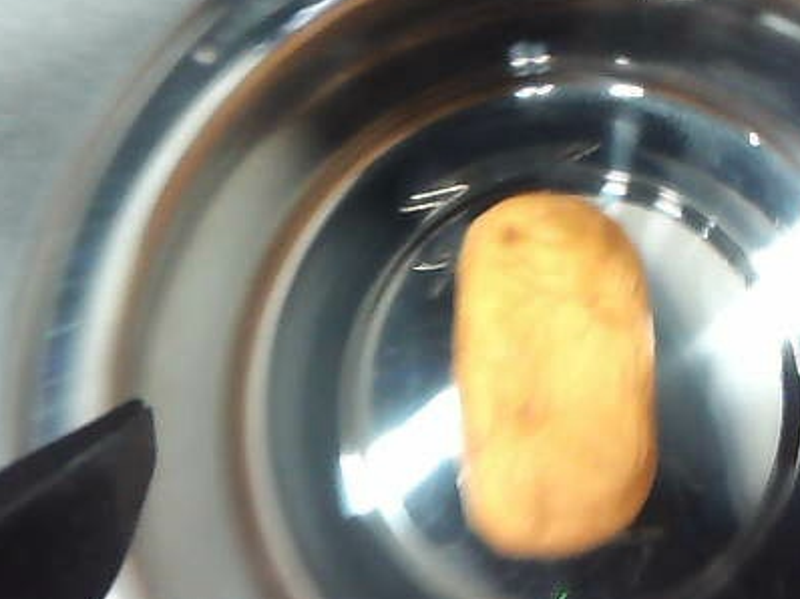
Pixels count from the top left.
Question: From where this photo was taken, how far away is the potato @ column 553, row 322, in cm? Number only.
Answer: 22.1

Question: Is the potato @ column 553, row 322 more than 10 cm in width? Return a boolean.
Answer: False

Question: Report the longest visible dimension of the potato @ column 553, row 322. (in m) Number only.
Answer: 0.090

